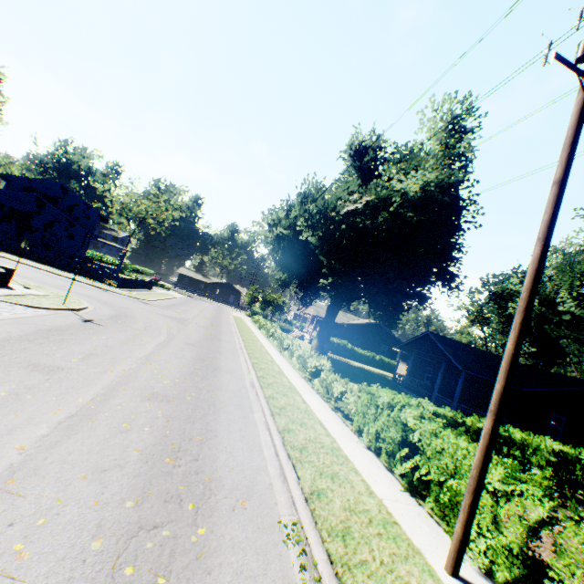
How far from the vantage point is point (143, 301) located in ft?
87.4

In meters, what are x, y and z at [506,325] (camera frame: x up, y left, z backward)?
(-3.77, -24.31, -33.03)

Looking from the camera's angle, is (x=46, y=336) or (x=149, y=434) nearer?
(x=149, y=434)

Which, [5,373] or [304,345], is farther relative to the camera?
[304,345]

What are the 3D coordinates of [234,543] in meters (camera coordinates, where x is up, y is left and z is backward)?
(-3.46, 0.79, -4.02)

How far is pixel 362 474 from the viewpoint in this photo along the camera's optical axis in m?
7.19

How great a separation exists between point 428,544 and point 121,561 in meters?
5.03

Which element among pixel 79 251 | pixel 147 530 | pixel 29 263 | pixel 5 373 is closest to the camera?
pixel 147 530

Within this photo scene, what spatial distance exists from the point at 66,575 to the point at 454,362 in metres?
22.8

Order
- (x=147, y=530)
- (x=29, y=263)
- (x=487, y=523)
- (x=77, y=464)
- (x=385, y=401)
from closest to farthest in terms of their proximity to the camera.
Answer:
(x=147, y=530) < (x=77, y=464) < (x=487, y=523) < (x=385, y=401) < (x=29, y=263)

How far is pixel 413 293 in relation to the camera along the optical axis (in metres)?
26.0

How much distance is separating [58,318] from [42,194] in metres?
39.4

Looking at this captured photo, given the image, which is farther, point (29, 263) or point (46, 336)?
point (29, 263)

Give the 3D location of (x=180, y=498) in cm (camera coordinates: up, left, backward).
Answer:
(-317, 172, -448)

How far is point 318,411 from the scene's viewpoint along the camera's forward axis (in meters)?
11.1

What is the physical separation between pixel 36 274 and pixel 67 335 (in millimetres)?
15683

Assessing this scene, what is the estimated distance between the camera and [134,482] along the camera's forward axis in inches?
177

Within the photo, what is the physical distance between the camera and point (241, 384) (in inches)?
454

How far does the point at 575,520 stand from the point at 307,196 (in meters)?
20.5

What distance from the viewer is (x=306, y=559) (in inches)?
164

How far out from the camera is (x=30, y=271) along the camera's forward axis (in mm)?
21578

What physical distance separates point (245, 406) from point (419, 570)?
5944mm

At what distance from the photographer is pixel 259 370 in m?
14.5
